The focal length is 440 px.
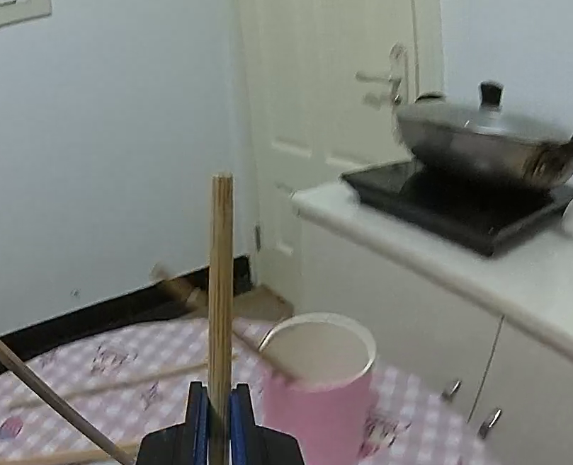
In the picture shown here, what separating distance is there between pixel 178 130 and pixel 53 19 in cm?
66.3

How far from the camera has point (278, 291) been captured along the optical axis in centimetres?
188.6

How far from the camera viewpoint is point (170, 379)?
421 mm

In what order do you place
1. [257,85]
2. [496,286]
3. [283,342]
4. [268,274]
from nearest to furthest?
1. [283,342]
2. [496,286]
3. [257,85]
4. [268,274]

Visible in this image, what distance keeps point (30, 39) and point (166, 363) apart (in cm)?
138.2

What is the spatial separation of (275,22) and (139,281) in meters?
1.168

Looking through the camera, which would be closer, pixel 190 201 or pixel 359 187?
pixel 359 187

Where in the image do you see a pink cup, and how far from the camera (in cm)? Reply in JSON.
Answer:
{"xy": [320, 393], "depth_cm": 26.1}

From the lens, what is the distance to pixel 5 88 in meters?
1.242

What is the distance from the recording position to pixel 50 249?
1505 millimetres

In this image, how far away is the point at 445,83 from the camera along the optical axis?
0.952 metres

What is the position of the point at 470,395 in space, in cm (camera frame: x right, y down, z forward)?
(23.6, 19.2, 48.3)

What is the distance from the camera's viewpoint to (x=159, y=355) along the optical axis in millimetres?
456

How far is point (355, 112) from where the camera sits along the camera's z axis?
1234 mm

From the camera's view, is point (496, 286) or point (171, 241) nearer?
point (496, 286)

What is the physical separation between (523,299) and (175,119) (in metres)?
1.487

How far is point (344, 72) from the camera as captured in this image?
3.993ft

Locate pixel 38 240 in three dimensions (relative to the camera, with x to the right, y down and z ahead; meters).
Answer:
(-0.927, 0.010, 1.465)
